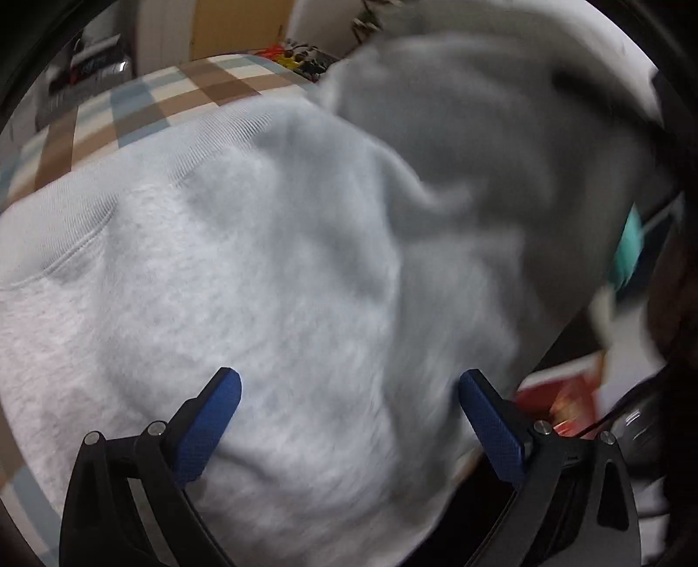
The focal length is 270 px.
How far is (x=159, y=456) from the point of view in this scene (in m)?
0.051

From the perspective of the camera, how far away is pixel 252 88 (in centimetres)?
27.9

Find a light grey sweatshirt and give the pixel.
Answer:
(271, 270)

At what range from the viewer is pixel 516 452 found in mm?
60

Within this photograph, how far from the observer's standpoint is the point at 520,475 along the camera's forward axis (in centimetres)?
5.4
